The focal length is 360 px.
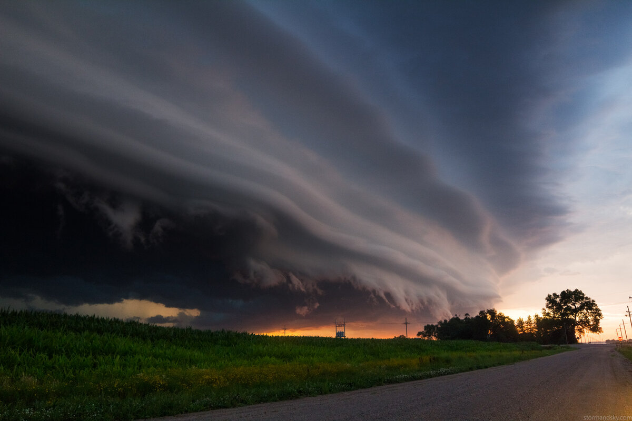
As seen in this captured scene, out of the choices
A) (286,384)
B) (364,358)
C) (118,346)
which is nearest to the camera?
(286,384)

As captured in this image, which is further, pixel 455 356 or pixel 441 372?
pixel 455 356

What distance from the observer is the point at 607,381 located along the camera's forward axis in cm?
2055

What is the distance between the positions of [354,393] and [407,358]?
21857mm

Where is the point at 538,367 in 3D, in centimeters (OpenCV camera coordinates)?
(1928, 1358, 3133)

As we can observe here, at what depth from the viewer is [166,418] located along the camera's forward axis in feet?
41.4

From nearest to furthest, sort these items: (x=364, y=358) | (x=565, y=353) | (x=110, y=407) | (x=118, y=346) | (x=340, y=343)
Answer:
1. (x=110, y=407)
2. (x=118, y=346)
3. (x=364, y=358)
4. (x=340, y=343)
5. (x=565, y=353)

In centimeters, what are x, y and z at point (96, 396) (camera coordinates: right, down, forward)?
(-919, 776, 1512)

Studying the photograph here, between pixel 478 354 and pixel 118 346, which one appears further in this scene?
pixel 478 354

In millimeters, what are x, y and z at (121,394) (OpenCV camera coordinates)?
(-8566, 8126, 15914)

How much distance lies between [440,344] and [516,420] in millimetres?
56543

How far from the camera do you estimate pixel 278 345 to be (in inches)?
1428

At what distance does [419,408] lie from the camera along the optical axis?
1264 centimetres

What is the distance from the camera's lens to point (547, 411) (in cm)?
1216

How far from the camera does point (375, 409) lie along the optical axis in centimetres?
1263

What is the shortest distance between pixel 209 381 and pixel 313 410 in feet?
27.3

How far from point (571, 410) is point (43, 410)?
1772cm

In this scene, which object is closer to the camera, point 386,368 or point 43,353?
point 43,353

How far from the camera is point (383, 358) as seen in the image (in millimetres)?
38469

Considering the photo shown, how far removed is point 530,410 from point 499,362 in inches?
1217

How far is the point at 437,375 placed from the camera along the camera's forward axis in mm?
26875

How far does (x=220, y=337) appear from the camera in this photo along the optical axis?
38.5 meters

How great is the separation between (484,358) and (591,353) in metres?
31.7
